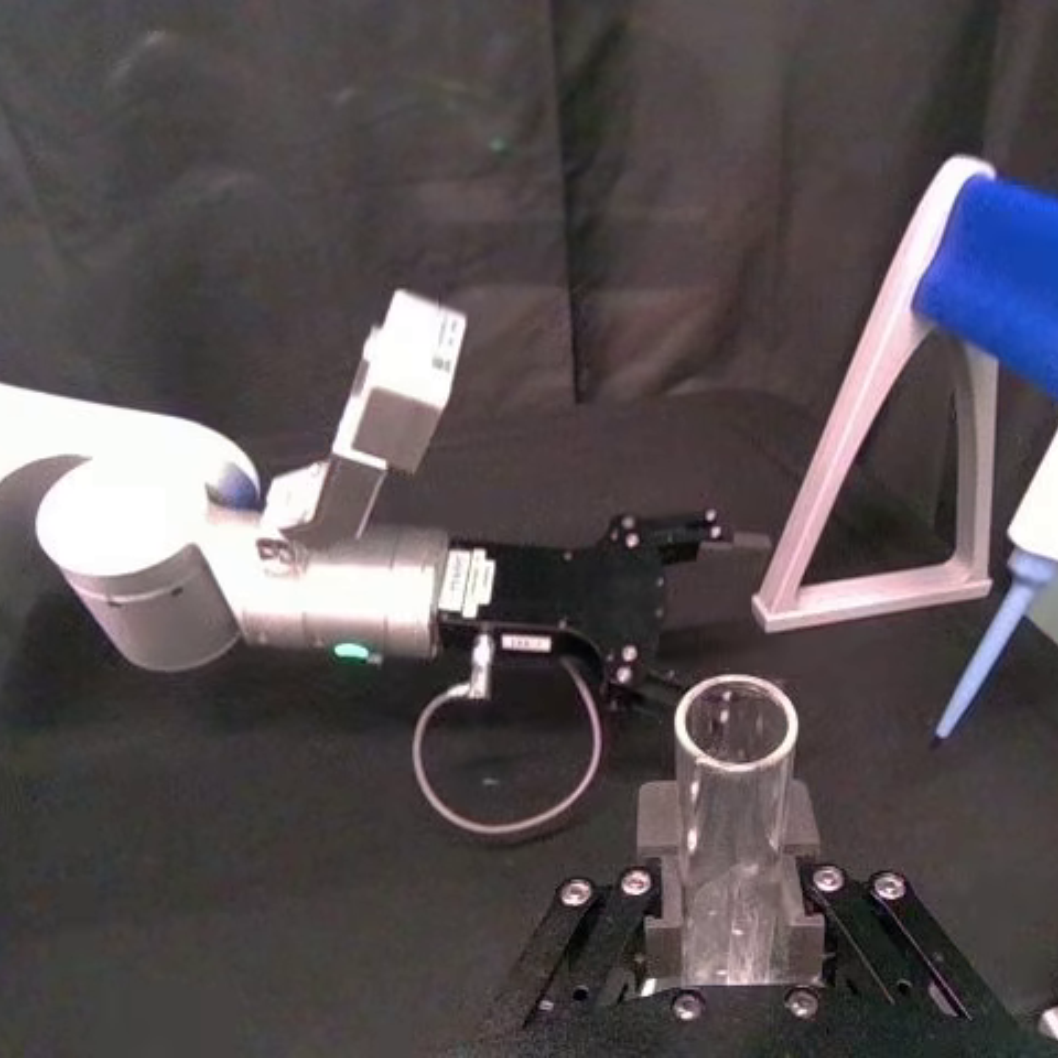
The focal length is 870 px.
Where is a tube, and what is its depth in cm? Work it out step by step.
Location: (735, 726)
Edges: (682, 829), (783, 829)
Size in pixels = 783 - 682 = 101 px
True size ≈ 1.6 cm
Depth = focal length * true size / size in pixels = 870 * 1.6 / 101 = 13.8 cm
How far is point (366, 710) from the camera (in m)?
0.47
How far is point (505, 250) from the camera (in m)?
0.71
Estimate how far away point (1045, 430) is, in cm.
82.2
